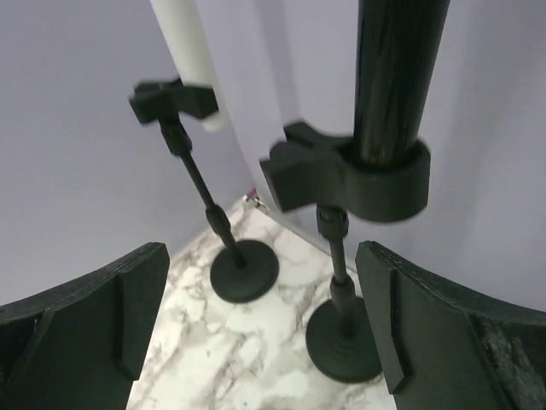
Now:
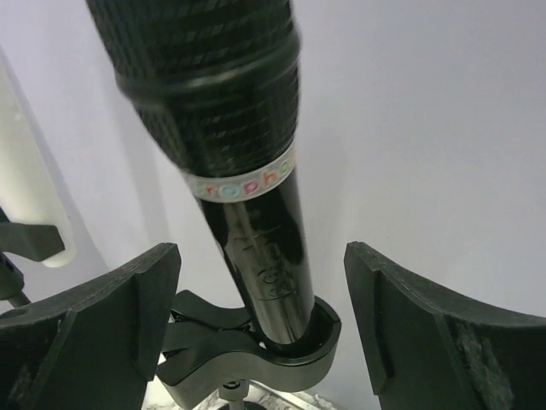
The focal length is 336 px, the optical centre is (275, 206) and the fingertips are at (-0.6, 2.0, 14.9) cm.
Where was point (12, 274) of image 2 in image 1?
[183, 137]
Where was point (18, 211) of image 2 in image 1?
[188, 73]
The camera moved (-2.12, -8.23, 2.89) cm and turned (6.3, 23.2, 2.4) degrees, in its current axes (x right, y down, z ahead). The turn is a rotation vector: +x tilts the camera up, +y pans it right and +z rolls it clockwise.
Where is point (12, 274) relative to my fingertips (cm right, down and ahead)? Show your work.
In image 1: (183, 137)
Lens distortion: small
Without the rotation = (183, 137) rotated by (-6.3, -23.2, -2.4) degrees = (8, 172)
Shift in y = 172 - 274 = -102 px
Pixels from centre = 172 - 206 = -34 px
Depth = (focal length · move down - pixels from centre · move ahead) / shift = (336 · (-8.23) - (-34) · 2.89) / (-102) = (-2765.28 - (-98.26)) / (-102) = -2667.02 / (-102) = 26.1 cm
Right of the camera ≈ -20.7 cm
Down from the camera ≈ 5.4 cm
Offset = (right, down, depth) - fingertips = (-20.7, 5.4, 26.1) - (-0.6, 2.0, 14.9) = (-20.1, 3.4, 11.2) cm
Between the fingers? no
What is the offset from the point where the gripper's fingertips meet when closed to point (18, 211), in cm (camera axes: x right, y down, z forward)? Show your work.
In image 1: (188, 73)
Lens distortion: small
Without the rotation = (188, 73) rotated by (-6.3, -23.2, -2.4) degrees = (17, 98)
Shift in y = 98 - 211 = -113 px
Pixels from centre = 98 - 206 = -108 px
Depth = (focal length · move down - pixels from centre · move ahead) / shift = (336 · (-8.23) - (-108) · 2.89) / (-113) = (-2765.28 - (-312.12)) / (-113) = -2453.16 / (-113) = 21.7 cm
Right of the camera ≈ -16.8 cm
Down from the camera ≈ 0.3 cm
Offset = (right, down, depth) - fingertips = (-16.8, 0.3, 21.7) - (-0.6, 2.0, 14.9) = (-16.2, -1.7, 6.8) cm
Between the fingers? no
